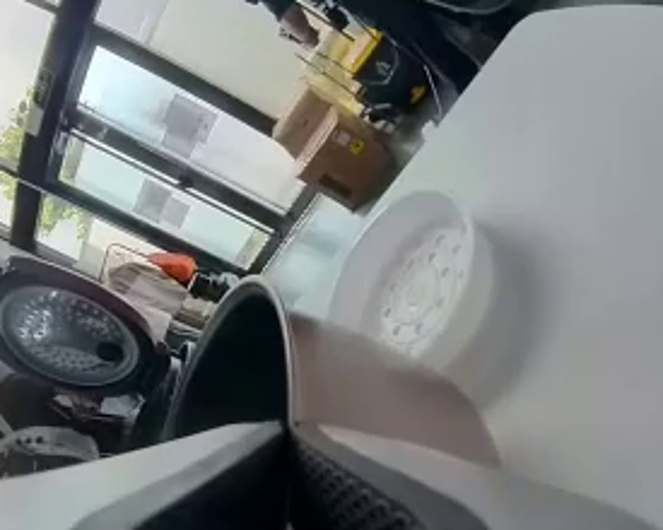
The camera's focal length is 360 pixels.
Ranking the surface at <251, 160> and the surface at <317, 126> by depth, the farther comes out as the surface at <251, 160>.
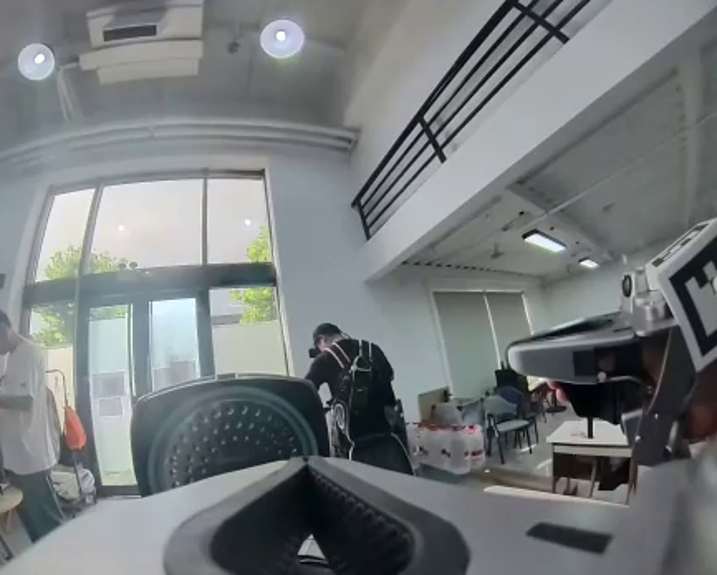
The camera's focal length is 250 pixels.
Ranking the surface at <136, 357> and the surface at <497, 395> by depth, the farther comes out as the surface at <497, 395>.
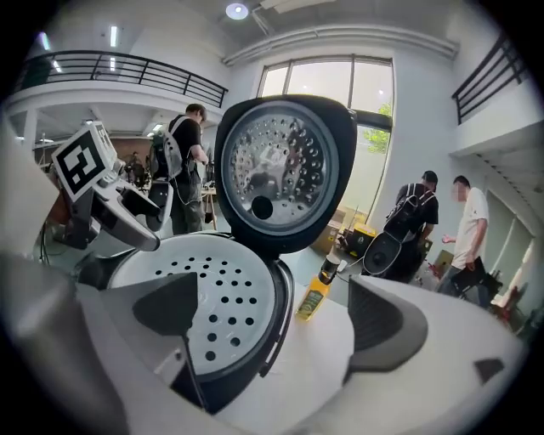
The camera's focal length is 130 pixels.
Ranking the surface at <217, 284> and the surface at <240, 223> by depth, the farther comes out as the surface at <240, 223>.
